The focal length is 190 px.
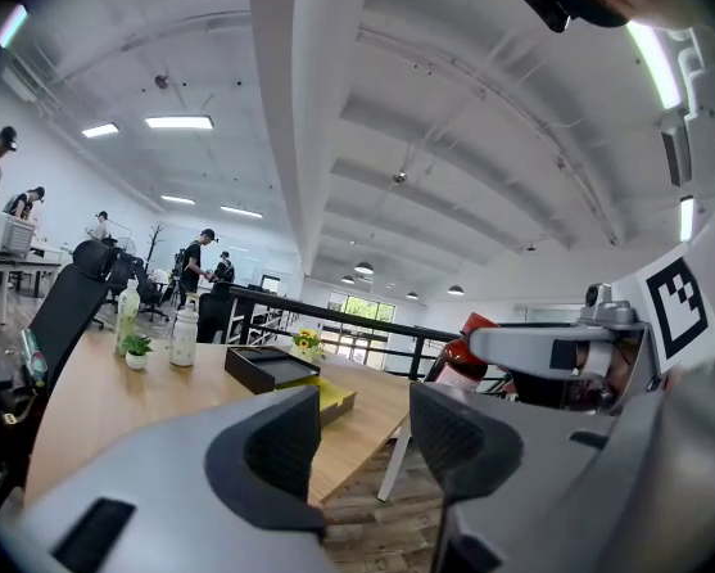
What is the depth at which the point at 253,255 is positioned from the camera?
5.31m

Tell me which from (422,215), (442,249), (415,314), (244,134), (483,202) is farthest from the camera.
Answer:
(415,314)

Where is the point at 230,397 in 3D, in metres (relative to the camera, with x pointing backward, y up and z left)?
(-0.412, -0.286, 0.331)

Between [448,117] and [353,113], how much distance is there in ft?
4.17

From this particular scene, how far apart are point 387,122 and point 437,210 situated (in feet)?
7.22

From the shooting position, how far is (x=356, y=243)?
604.6cm

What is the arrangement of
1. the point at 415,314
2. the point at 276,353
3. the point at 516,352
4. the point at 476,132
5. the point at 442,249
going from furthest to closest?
the point at 415,314 → the point at 442,249 → the point at 476,132 → the point at 276,353 → the point at 516,352

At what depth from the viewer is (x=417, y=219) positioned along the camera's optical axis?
4.66 metres

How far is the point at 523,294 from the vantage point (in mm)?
4282

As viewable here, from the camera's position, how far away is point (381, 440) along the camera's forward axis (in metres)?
0.39

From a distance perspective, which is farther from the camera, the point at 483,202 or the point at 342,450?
the point at 483,202

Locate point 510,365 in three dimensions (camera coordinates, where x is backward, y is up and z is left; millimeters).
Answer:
(-105, -53, -103)

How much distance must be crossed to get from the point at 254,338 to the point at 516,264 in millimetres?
6430

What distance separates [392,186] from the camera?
11.991 ft

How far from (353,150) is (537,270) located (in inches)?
210.74

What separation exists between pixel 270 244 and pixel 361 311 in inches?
140.10

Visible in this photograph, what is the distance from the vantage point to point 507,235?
424.2 centimetres

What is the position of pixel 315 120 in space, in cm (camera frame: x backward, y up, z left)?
(-147.2, 154.7, 40.3)

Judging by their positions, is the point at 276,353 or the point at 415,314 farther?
the point at 415,314

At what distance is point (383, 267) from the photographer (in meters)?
6.49

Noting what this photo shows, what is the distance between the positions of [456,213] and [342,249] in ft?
11.60

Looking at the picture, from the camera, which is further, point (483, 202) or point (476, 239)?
point (476, 239)

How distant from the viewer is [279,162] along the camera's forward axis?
150.0 cm
